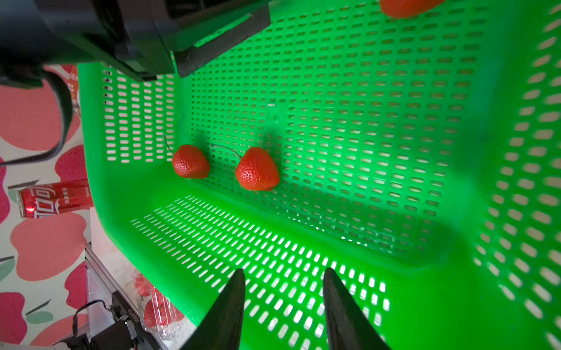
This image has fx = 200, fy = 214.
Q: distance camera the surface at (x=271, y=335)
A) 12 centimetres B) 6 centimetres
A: A
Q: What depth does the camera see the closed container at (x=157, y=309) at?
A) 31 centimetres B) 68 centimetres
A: A
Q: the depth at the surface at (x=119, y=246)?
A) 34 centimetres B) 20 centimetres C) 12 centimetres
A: B
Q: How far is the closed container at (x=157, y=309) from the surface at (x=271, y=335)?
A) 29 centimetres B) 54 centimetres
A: A
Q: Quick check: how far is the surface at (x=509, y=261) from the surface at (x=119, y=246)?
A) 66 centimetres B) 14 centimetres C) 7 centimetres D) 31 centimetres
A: D
